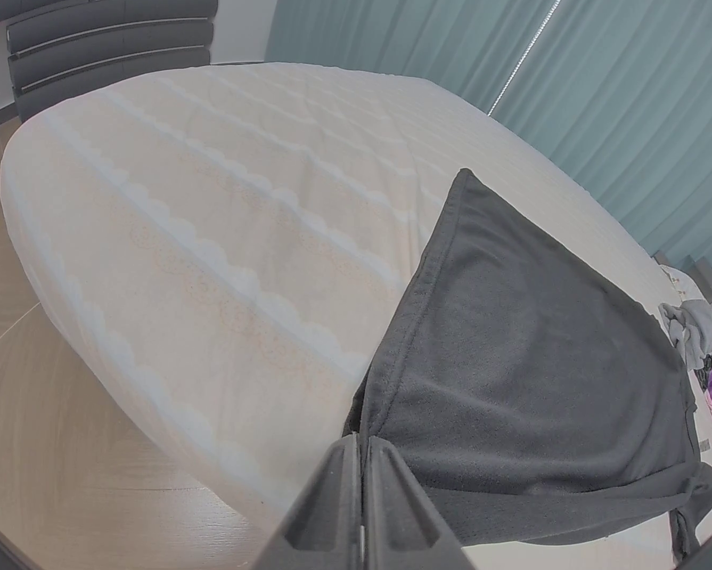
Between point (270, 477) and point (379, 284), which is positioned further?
point (379, 284)

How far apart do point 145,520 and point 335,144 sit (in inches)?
26.64

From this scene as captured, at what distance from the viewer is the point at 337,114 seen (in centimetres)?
37.6

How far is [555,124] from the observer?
3.765ft

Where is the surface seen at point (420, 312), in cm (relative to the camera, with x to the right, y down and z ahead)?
(4.3, 1.9, 18.2)

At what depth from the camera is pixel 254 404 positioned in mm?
121

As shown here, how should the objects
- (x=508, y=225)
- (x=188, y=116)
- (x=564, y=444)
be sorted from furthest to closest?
(x=508, y=225) → (x=188, y=116) → (x=564, y=444)

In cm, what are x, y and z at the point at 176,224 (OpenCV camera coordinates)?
(-11.9, -4.2, 16.4)

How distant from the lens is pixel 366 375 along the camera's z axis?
14.6cm

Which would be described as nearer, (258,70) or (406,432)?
(406,432)

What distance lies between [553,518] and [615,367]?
21.9 centimetres

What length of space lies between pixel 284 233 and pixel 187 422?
0.132 m

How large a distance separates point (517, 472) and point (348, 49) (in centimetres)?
215.3

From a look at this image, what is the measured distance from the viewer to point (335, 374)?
14.3cm

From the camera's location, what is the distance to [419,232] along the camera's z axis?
247 mm

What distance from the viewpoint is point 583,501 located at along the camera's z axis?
0.396 ft

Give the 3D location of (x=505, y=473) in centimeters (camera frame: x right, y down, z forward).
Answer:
(8.4, 10.5, 12.2)

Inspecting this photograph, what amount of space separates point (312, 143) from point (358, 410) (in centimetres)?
27.4

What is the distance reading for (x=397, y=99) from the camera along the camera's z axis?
1.914ft

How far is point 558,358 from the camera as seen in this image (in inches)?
7.79

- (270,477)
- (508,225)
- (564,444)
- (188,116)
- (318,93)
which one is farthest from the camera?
(318,93)

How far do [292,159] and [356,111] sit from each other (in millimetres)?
239

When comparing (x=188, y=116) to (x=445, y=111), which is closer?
(x=188, y=116)
